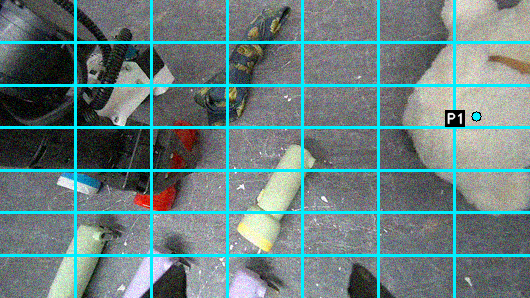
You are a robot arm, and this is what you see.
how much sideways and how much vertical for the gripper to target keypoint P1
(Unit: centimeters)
17.1 centimeters to the right and 3.0 centimeters up to line up with keypoint P1.
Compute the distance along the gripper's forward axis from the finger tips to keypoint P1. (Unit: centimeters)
11.4 centimeters from the fingertips.
